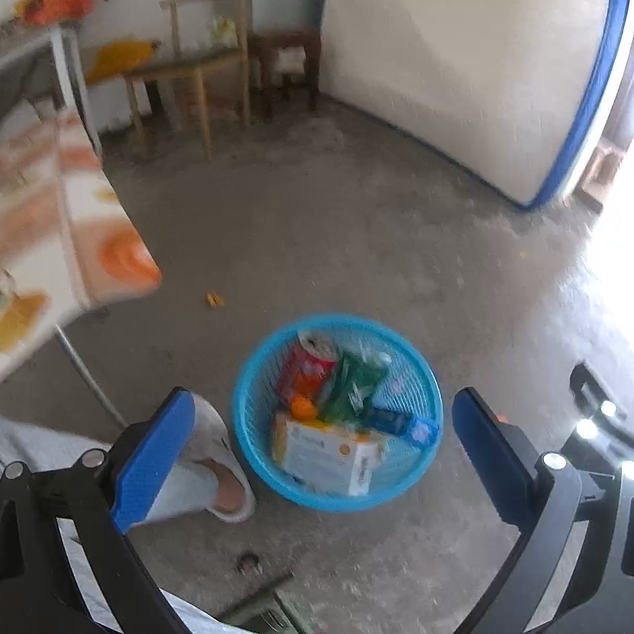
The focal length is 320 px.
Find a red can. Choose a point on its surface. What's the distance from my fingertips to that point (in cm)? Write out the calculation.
Where the fingertips would meet: pixel (319, 389), depth ≈ 13.1 cm
Red can: pixel (312, 359), depth ≈ 38.8 cm
Forward = object depth - fingertip depth = 38.8 - 13.1 = 25.7 cm
Right of the fingertips ≈ -0.9 cm
Down from the fingertips ≈ 3.2 cm
Total distance = sqrt(forward^2 + right^2 + down^2) = sqrt(25.7^2 + (-0.9)^2 + 3.2^2) = 25.9 cm
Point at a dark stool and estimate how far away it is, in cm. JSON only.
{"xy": [265, 45], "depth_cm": 100.7}
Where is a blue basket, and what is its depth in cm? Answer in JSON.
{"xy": [408, 390], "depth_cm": 40.7}
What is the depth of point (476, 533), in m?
0.421
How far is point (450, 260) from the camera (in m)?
0.823
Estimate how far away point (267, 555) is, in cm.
40.3
